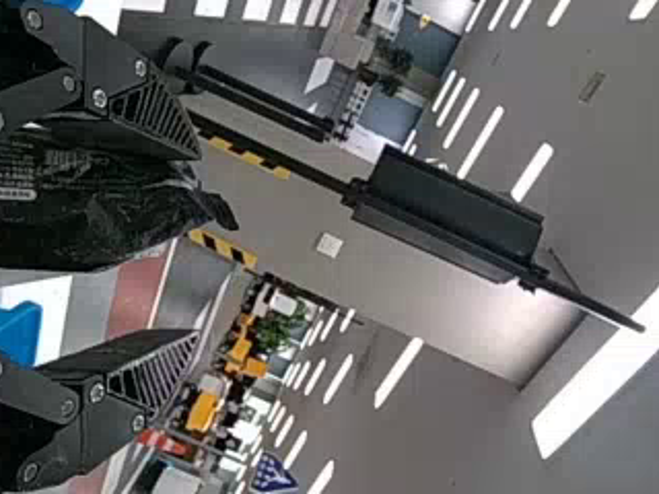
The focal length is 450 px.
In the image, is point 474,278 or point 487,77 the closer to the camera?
point 474,278

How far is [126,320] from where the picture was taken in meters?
3.414

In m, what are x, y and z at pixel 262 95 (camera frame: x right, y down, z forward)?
(-0.380, -0.868, 2.559)

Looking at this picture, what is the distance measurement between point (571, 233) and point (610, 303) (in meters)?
0.769

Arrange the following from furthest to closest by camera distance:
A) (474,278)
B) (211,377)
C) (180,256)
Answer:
(211,377) → (180,256) → (474,278)

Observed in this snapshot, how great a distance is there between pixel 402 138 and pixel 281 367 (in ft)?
20.548

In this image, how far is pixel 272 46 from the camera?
3.859 m

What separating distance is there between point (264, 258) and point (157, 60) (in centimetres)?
116.3

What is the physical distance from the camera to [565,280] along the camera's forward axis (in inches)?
106.44

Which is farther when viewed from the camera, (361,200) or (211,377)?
(211,377)

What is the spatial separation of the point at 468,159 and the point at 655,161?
3.795 metres

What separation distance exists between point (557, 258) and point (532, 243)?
1506 mm

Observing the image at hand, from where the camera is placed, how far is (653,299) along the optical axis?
80.84 inches

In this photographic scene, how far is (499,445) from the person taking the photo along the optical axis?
8.964 feet

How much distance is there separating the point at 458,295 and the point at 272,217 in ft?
3.769

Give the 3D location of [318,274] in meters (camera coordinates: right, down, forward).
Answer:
(-0.063, 0.162, 2.626)

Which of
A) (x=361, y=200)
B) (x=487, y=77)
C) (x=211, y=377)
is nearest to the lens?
(x=361, y=200)

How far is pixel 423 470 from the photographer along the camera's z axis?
356.3cm

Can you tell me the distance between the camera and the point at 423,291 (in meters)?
2.562

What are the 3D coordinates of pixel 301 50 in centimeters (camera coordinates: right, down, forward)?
(-30.3, -218.0, 492.1)

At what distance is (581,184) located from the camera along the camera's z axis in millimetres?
3124

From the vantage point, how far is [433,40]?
1033.5cm

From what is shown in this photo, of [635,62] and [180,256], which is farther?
[180,256]
